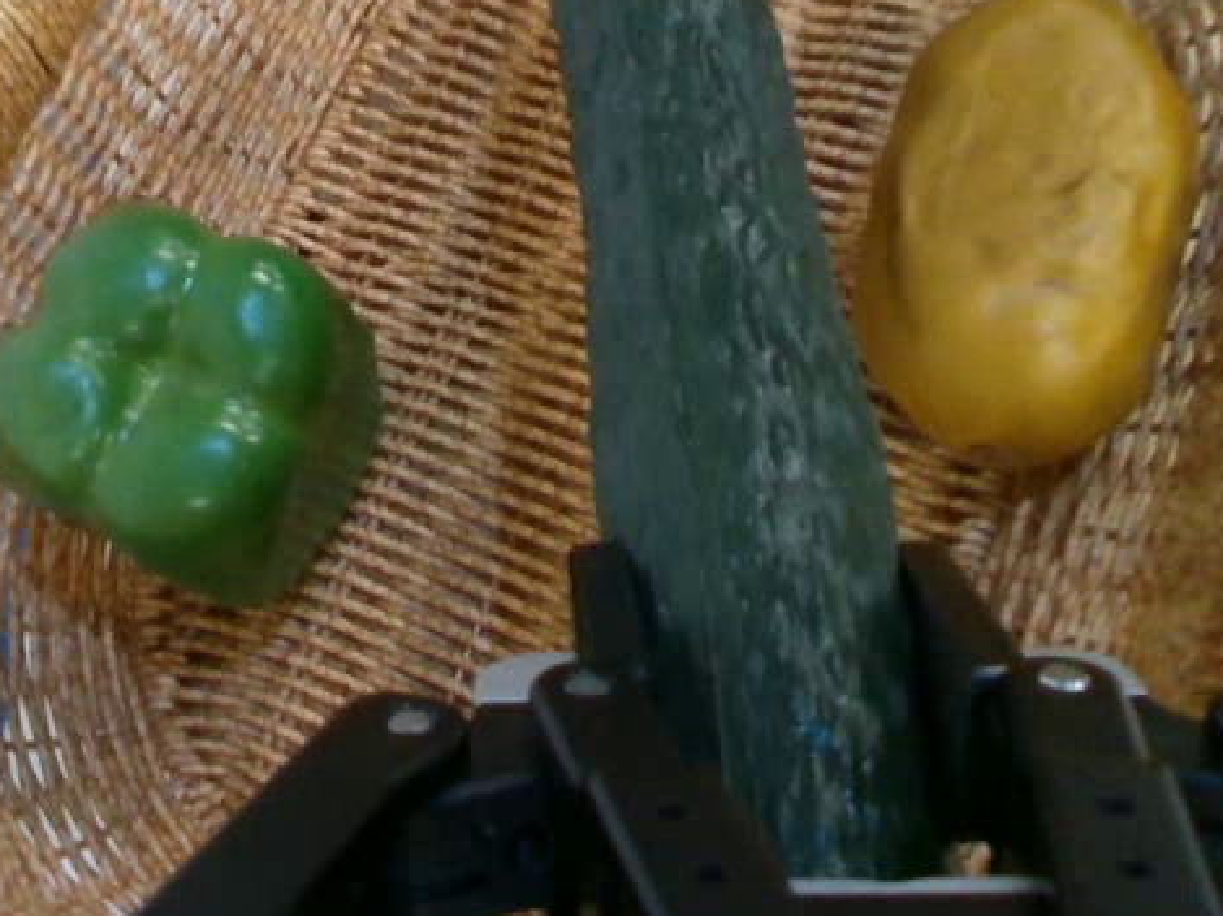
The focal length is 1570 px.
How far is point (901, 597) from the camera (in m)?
0.164
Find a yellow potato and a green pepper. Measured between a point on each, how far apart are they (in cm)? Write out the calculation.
Yellow potato: at (1029, 225), depth ≈ 26.8 cm
Green pepper: at (180, 402), depth ≈ 26.8 cm
Difference across the image ≈ 14.7 cm
Depth difference = 26.8 − 26.8 = 0.0 cm
Distance = √(difference across the image² + depth difference²) = √(14.7² + 0.0²) = 14.7 cm
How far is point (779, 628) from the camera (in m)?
0.156
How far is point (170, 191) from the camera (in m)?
0.362
